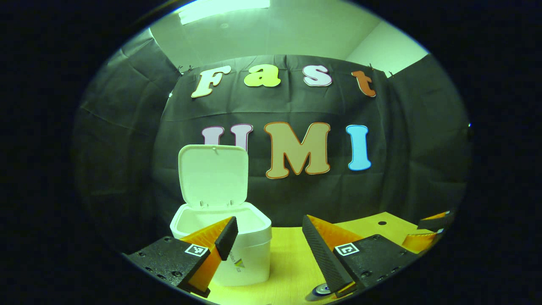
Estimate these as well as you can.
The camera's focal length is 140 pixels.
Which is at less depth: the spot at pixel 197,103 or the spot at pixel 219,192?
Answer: spot at pixel 219,192
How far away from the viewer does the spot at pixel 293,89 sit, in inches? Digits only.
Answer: 26.7
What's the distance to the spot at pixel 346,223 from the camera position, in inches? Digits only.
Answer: 21.2
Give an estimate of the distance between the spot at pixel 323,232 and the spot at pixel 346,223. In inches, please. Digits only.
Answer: 26.0
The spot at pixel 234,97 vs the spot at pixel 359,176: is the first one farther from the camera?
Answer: yes
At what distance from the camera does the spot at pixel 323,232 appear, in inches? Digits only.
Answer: 3.8
